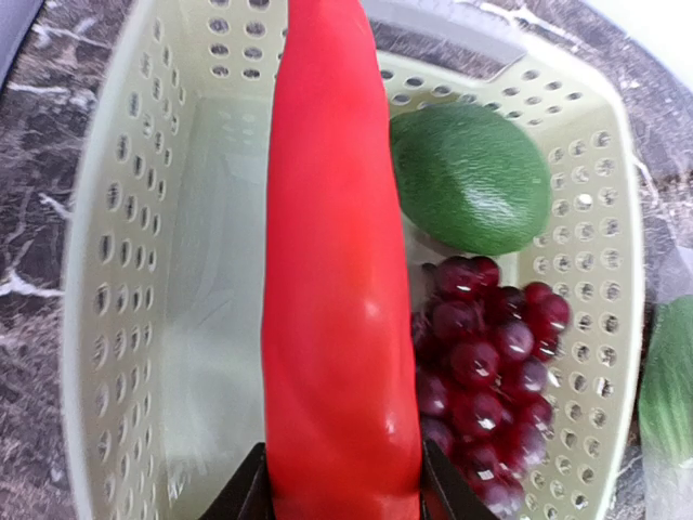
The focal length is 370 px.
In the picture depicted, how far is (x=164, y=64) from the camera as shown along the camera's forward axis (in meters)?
0.116

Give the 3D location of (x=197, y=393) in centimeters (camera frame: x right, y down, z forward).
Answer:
(-6.4, 6.1, 15.6)

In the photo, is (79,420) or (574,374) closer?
(79,420)

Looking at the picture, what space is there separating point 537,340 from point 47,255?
23.3 centimetres

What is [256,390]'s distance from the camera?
0.533ft

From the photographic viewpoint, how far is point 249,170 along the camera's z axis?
170mm

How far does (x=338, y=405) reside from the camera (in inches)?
2.60

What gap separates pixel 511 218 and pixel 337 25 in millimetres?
105

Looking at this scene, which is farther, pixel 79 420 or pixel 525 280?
pixel 525 280

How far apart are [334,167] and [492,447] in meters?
0.123

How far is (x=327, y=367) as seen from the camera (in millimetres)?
66

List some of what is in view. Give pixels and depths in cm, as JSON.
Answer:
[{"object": "held chili", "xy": [336, 272], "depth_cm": 6.6}]

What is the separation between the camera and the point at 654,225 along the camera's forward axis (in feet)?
0.843

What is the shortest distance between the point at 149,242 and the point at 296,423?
0.102 m

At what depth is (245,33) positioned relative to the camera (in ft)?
0.410

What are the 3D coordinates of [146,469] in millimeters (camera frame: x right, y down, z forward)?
(-83, 91, 130)

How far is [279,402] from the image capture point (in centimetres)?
7.0

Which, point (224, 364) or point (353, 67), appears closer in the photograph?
point (353, 67)
